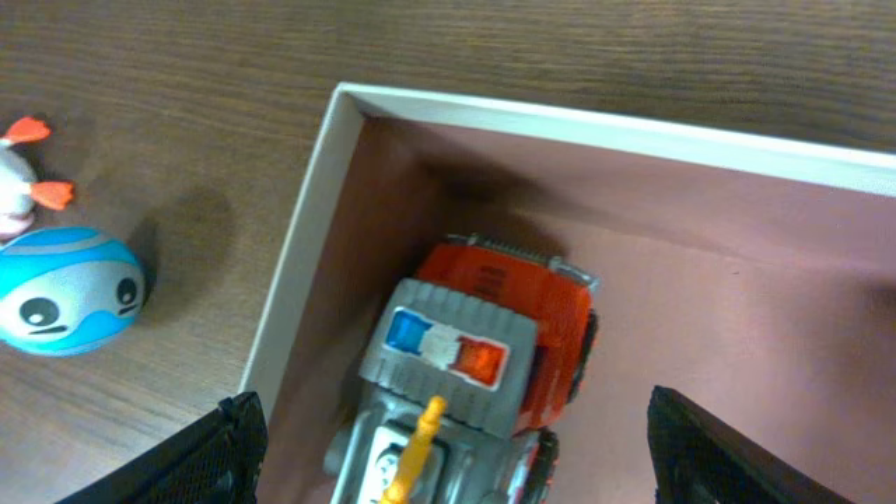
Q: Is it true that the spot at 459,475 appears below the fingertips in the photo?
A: Yes.
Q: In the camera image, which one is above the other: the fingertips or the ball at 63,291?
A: In the camera image, the ball at 63,291 is above the fingertips.
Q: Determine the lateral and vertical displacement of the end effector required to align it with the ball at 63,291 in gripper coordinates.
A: The gripper should go 16.2 cm left and 2.4 cm down.
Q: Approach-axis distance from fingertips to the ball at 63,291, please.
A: Roughly 9.4 cm.
